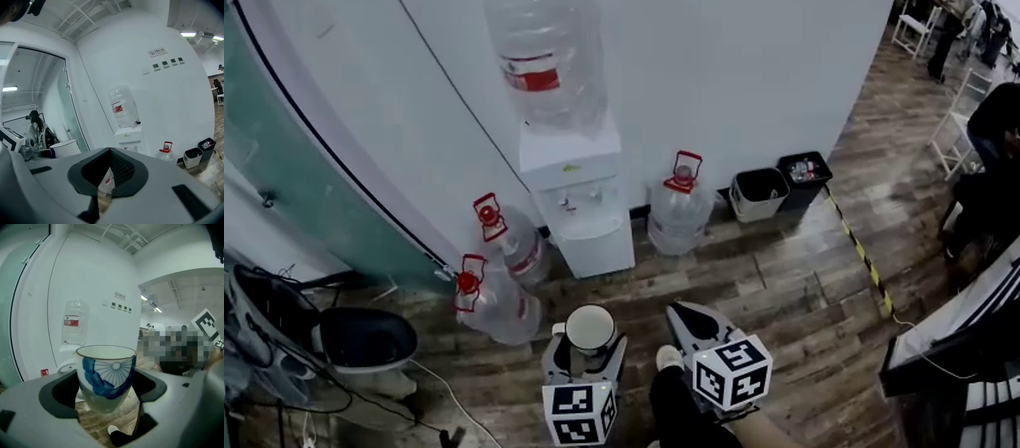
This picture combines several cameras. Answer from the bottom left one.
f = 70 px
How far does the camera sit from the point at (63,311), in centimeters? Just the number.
63.6
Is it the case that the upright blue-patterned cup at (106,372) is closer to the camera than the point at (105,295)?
yes
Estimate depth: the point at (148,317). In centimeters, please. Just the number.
538.7
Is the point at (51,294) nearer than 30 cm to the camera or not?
no
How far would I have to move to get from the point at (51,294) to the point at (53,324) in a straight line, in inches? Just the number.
14.5
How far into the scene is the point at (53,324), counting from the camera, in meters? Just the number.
0.592
